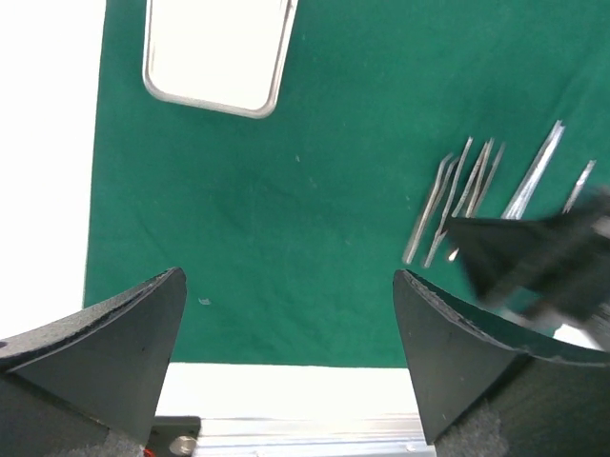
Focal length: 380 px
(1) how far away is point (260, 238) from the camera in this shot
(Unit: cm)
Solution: Roughly 33.6 centimetres.
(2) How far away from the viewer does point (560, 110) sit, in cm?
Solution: Roughly 36.0 centimetres.
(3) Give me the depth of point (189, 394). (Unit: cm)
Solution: Roughly 40.1 centimetres.
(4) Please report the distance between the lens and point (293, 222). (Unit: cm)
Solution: Roughly 33.7 centimetres.
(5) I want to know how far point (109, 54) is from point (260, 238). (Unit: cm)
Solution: Roughly 17.8 centimetres.
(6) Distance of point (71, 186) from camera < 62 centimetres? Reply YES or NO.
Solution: YES.
